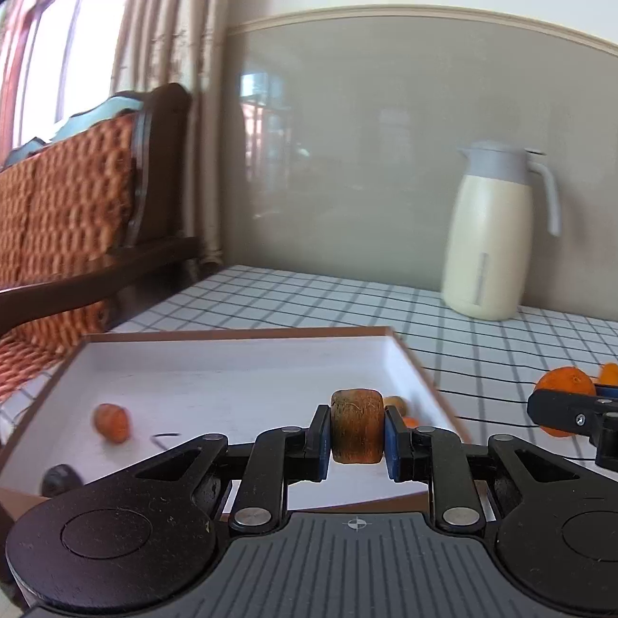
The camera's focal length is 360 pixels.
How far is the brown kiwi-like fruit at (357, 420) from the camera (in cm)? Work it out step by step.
Physical size ≈ 3.0 cm
Edge pixels: (357, 389), (357, 463)
Apparent size = 463 − 389 = 74 px
Depth = focal length × physical size / apparent size = 360 × 3.0 / 74 = 14.6 cm
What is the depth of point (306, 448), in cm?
10.1
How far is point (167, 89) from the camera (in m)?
0.508
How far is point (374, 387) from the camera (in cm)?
34.5
